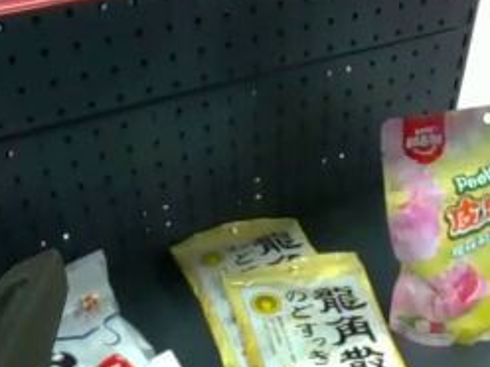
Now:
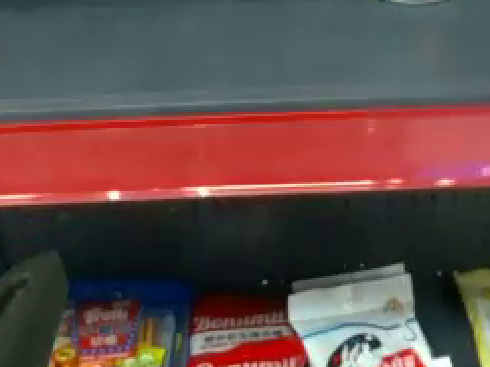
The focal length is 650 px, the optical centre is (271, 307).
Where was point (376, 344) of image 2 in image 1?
[69, 362]
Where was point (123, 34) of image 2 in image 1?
out of view
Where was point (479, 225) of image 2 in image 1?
[175, 180]
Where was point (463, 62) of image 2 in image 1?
out of view
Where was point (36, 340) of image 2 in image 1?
on the gripper
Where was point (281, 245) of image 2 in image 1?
out of view
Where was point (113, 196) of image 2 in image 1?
out of view
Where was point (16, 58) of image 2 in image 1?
out of view
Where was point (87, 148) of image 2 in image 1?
out of view
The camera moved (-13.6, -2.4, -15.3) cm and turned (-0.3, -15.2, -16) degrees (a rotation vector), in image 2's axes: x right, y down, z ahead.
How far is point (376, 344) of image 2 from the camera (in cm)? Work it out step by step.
Same point in image 1: (69, 362)
Lens distortion: small
Without the rotation = (69, 362) rotated by (0.3, 15.2, 16) degrees = (239, 324)
Parallax in x = 239 - 376 = -137 px
Pixels from centre = 239 - 271 = -32 px
Depth = (focal length · move right - pixels from centre · move ahead) / parallax = (650 · (-13.6) - (-32) · (-15.3)) / (-137) = (-8840 - 489.6) / (-137) = -9329.6 / (-137) = 68.1 cm
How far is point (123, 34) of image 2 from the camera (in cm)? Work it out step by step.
Same point in image 1: out of view, so can't triangulate
Depth ≈ 38.5 cm
